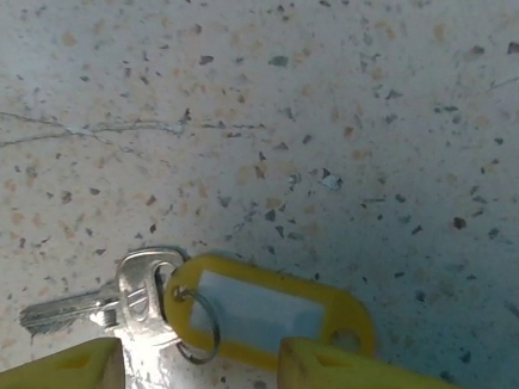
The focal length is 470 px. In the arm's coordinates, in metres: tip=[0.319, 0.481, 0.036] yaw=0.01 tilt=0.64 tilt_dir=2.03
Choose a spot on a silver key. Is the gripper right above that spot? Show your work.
Silver key: pixel (102, 302)
Spot straight below the gripper: (222, 343)
Error right in the picture ≈ -0.034 m
Error up in the picture ≈ 0.007 m
Picture right, in the arm's axes = (cos(yaw), sin(yaw)) = (cos(0.01), sin(0.01)) = (1.000, 0.010)
Picture up, in the arm's axes = (-sin(yaw), cos(yaw)) = (-0.010, 1.000)
Move = error right × picture right + error up × picture up = -0.034 × (1.000, 0.010) + 0.007 × (-0.010, 1.000) = (-0.034, 0.007) m
Goal = tip + move = (0.319, 0.481) + (-0.034, 0.007) = (0.285, 0.488) m
Length of the move = √((-0.034)² + 0.007²) = 0.035 m
Lined up (within 0.02 m)? 0.035 ≥ 0.02, so no
